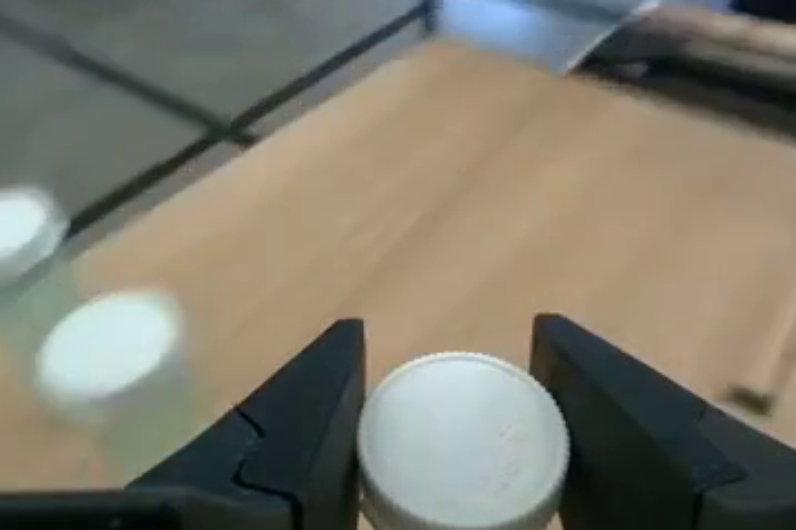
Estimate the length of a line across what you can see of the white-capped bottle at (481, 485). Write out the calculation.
Actual size ≈ 2.4 cm
Opposite edges: (360, 485), (562, 485)
Size in pixels = 562 − 360 = 202 px
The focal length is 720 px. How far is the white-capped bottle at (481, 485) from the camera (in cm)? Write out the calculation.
Distance from the camera = focal length × actual size / size in pixels = 720 × 2.4 / 202 = 8.6 cm
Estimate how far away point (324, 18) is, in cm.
262.5
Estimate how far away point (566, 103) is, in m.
0.301
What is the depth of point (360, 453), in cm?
8.9
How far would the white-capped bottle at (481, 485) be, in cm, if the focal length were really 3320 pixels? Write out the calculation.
Distance from the camera = focal length × actual size / size in pixels = 3320 × 2.4 / 202 = 39.4 cm
